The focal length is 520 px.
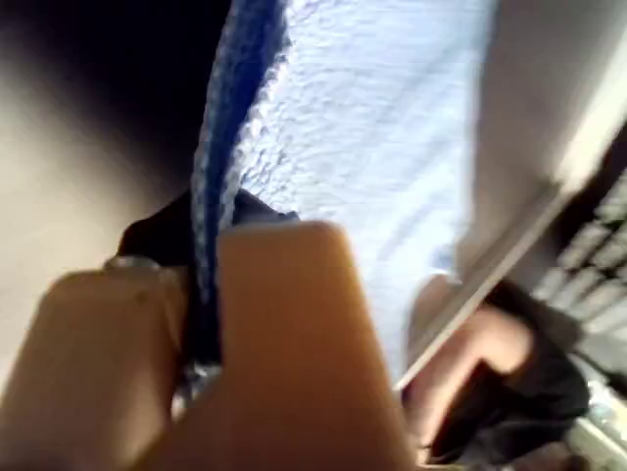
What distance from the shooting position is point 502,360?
1010 mm

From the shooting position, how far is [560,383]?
1.011m

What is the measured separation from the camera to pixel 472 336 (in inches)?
38.56

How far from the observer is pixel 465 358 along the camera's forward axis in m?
0.976

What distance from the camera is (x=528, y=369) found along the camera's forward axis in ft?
3.343

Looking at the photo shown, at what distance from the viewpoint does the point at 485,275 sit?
646mm
